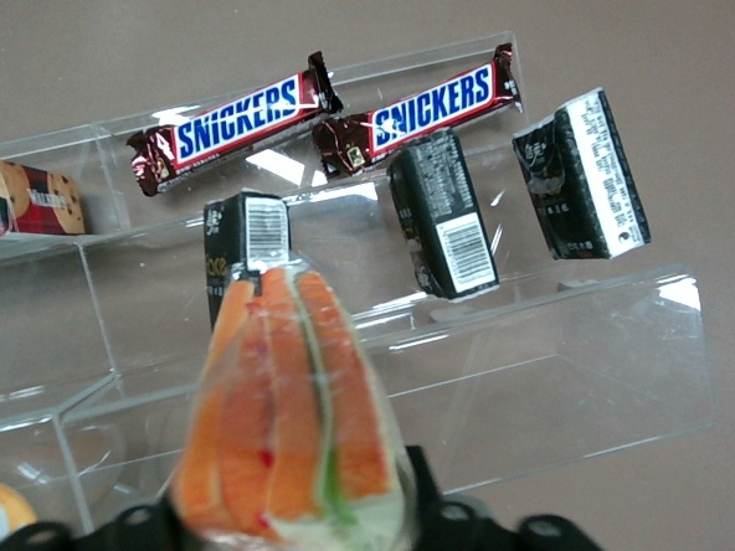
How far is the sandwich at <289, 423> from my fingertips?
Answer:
1.6 in
